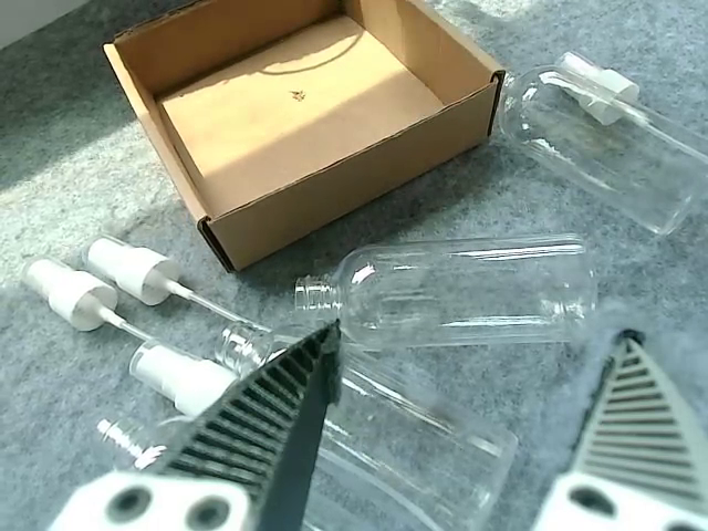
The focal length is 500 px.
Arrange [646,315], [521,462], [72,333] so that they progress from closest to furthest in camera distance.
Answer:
[521,462] → [646,315] → [72,333]

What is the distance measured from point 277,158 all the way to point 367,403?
142mm

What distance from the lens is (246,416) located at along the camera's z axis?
10.0cm

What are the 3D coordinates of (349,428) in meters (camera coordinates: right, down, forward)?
(-0.002, 0.064, 0.195)

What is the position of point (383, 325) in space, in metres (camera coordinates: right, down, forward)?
(0.013, 0.027, 0.216)

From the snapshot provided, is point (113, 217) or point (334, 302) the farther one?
point (113, 217)

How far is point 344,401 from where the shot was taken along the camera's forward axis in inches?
7.93

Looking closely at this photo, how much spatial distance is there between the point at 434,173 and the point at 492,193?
3.1 cm

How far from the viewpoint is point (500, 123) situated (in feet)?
0.882

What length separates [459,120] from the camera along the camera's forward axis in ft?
0.760

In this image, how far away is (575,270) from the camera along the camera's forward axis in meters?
0.219

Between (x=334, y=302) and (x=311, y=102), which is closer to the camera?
(x=334, y=302)

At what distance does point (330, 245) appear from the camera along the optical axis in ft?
0.790

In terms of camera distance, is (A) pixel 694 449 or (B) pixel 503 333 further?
(B) pixel 503 333

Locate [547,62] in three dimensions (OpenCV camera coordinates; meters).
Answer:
(0.112, -0.116, 0.290)

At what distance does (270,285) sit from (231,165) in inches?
3.17

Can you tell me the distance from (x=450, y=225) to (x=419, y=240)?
1.7 centimetres

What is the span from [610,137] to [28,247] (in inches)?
11.99

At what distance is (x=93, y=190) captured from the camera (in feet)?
0.907

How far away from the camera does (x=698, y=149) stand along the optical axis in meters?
0.245

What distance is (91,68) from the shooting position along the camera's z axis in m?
0.335

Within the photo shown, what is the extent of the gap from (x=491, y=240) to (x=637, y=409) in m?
0.147

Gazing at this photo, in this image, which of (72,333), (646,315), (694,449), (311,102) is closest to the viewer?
(694,449)
